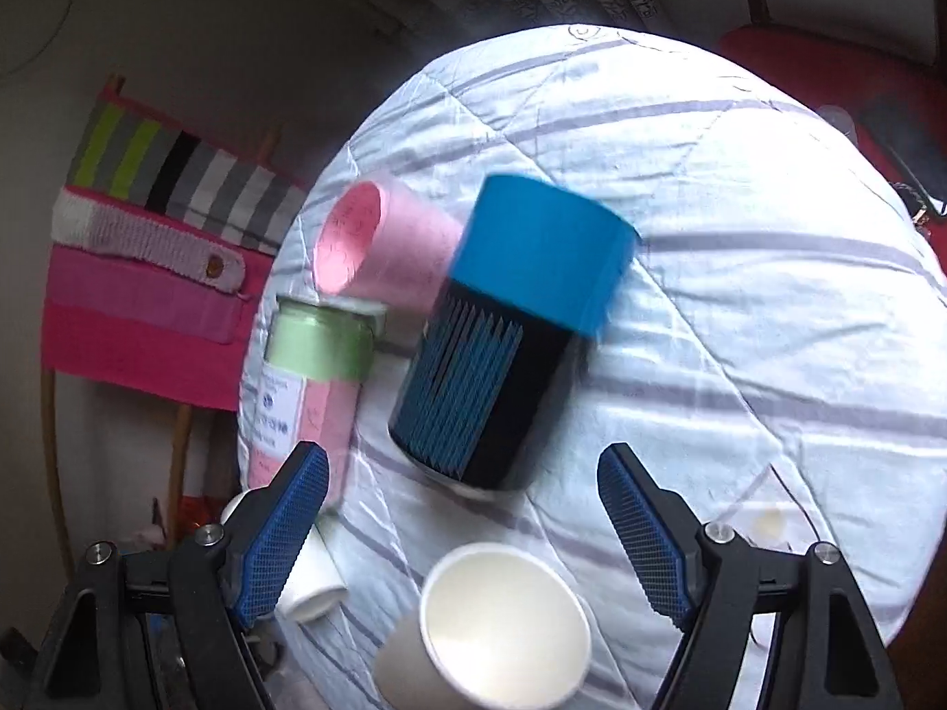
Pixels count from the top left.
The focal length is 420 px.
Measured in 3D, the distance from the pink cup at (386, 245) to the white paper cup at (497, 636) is 6 inches.
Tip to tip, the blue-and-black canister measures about 4 inches.
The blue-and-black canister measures 2 inches across.
